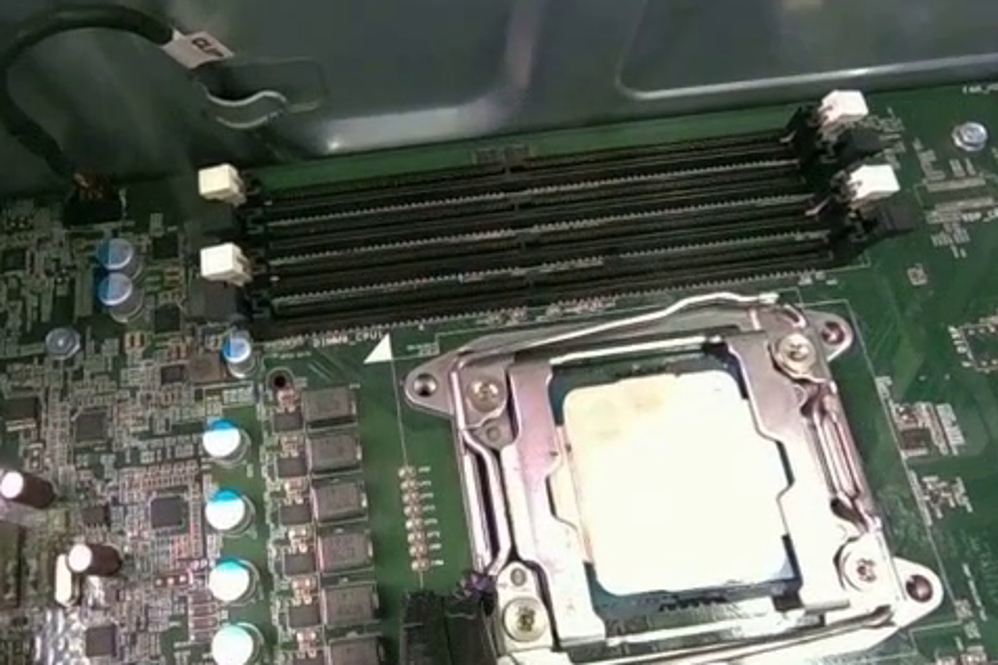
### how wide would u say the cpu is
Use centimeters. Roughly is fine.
The cpu: about 4cm.

